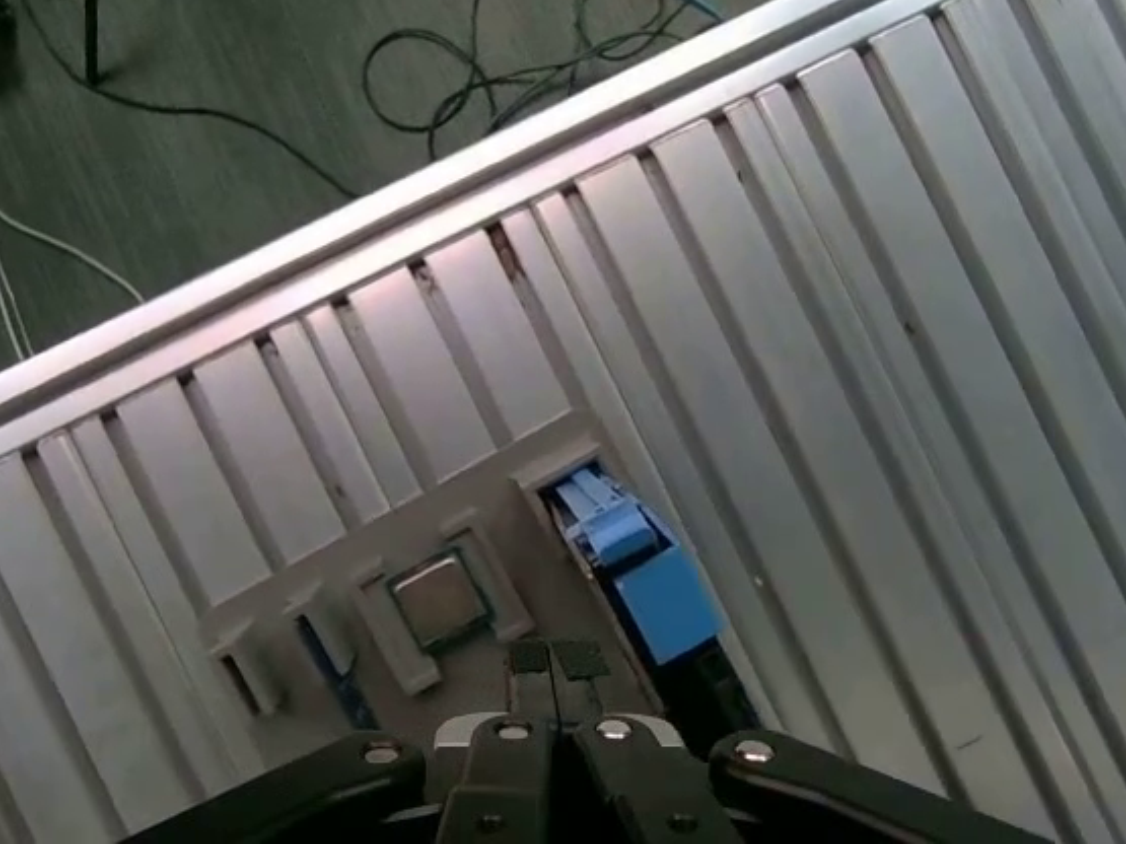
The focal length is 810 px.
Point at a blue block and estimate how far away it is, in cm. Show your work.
Pixel: (668, 601)
Edges: (647, 562), (692, 648)
Apparent size = sqrt((692 - 647)^2 + (648 - 562)^2) = 97 px
Physical size: about 2.6 cm
Distance from the camera = focal length * physical size / apparent size = 810 * 2.6 / 97 = 21.7 cm
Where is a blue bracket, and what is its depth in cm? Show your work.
Pixel: (613, 528)
Edges: (610, 578), (673, 533)
Apparent size = sqrt((673 - 610)^2 + (578 - 533)^2) = 77 px
Physical size: about 2.1 cm
Distance from the camera = focal length * physical size / apparent size = 810 * 2.1 / 77 = 22.1 cm
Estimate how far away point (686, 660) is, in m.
0.222
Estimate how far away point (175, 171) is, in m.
1.218
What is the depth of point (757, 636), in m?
0.379
